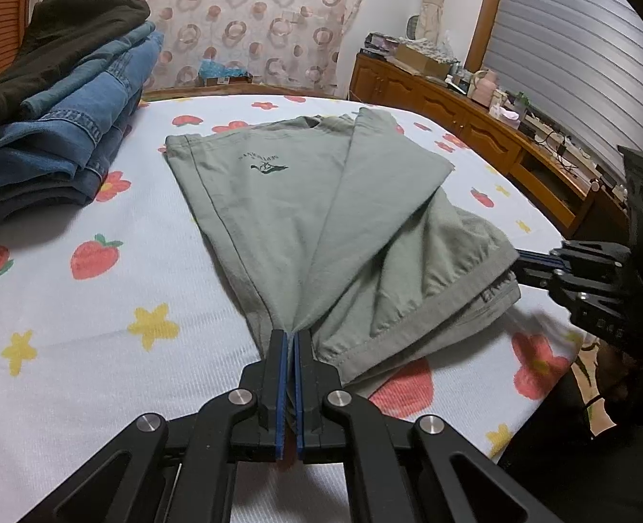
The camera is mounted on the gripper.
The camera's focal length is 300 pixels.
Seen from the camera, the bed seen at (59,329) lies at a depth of 97 mm.
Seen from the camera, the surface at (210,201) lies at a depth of 179 mm.
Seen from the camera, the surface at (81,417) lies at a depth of 77 mm.
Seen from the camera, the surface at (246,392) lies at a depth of 76 mm.
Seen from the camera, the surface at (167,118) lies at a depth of 272 mm.
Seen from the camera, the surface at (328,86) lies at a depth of 1946 mm.
